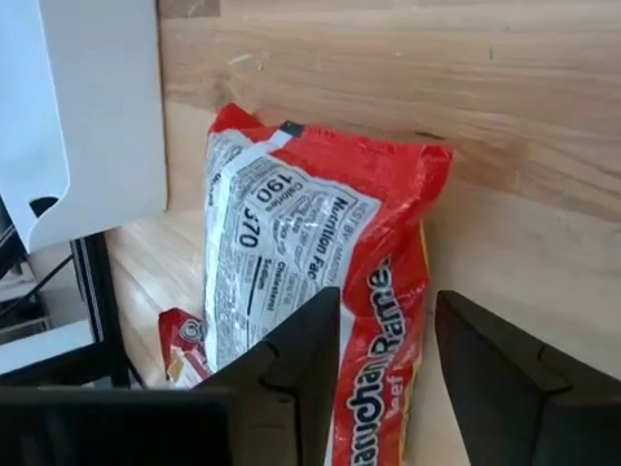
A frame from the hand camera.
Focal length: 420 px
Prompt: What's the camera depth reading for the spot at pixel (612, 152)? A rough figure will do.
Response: approximately 3 in

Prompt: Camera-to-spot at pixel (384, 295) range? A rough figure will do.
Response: approximately 4 in

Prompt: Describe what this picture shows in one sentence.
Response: A red packet of beef ramen lies on a light wooden surface between two dark gripper fingers, with a smaller red packet and a white object nearby.

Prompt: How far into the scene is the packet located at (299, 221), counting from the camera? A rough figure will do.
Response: approximately 5 in

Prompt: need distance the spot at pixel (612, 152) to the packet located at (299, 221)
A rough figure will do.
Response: approximately 3 in

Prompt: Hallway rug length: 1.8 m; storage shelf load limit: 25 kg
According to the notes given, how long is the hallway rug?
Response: 1.8 m

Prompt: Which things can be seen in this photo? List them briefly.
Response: Ramen packet, small red packet, wooden surface, white object, black gripper fingers

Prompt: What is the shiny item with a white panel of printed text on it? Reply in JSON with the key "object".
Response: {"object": "ramen packet"}

